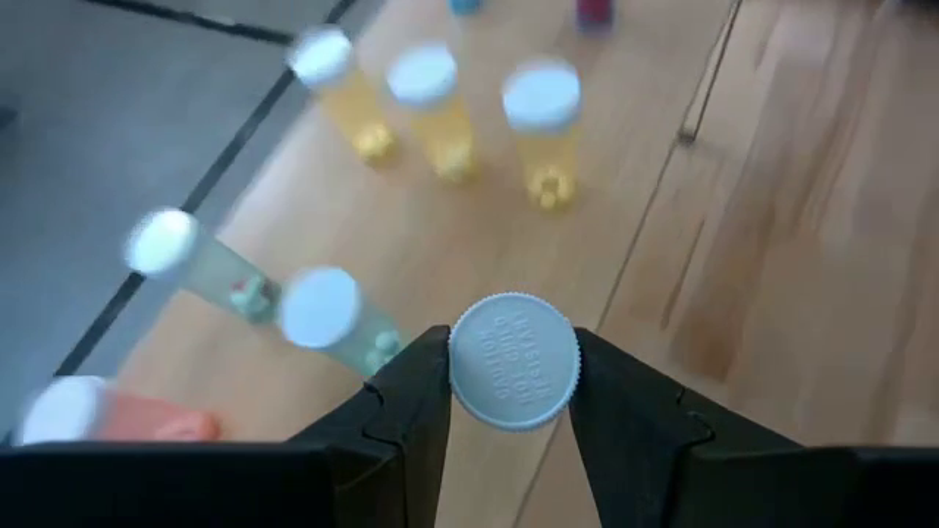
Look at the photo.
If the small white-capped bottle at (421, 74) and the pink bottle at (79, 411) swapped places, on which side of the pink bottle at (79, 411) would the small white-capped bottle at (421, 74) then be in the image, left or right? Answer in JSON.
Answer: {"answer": "left"}
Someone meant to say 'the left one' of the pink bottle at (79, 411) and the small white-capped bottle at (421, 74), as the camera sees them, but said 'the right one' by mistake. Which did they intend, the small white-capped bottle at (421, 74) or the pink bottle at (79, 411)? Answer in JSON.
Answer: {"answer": "the pink bottle"}
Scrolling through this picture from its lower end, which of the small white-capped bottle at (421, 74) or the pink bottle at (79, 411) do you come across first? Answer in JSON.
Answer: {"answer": "the pink bottle"}
